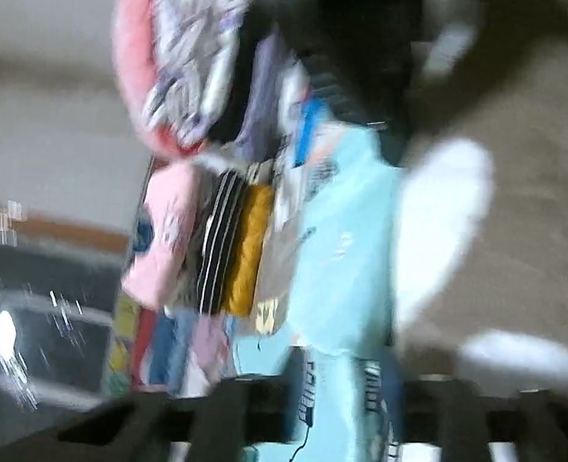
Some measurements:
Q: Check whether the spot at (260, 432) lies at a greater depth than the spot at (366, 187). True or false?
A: false
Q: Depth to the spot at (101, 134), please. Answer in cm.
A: 200.1 centimetres
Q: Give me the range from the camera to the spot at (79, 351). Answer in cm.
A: 177.9 centimetres
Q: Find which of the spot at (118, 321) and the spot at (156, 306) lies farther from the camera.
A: the spot at (118, 321)
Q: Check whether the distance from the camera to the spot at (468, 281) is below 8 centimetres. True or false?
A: false
